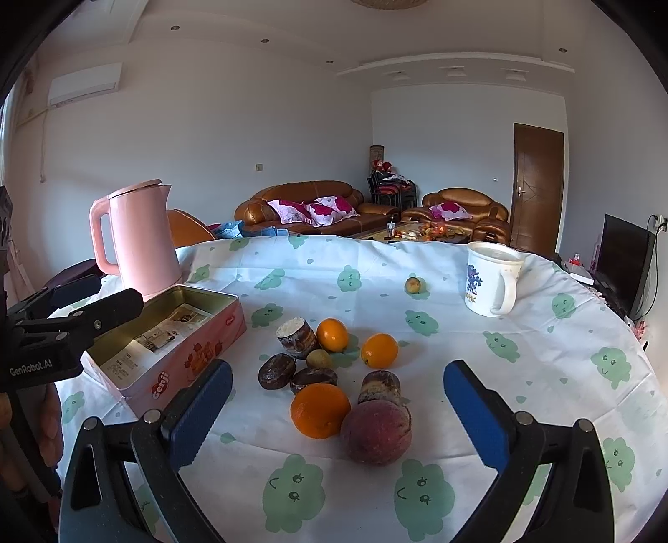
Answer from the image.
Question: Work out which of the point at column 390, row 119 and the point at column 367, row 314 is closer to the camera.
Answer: I'd say the point at column 367, row 314.

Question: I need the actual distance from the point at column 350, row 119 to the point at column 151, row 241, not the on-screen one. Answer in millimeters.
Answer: Approximately 4382 millimetres.

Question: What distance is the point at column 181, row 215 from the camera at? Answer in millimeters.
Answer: The depth is 1336 millimetres.

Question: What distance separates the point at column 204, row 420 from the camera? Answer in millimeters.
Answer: Maybe 75 millimetres.

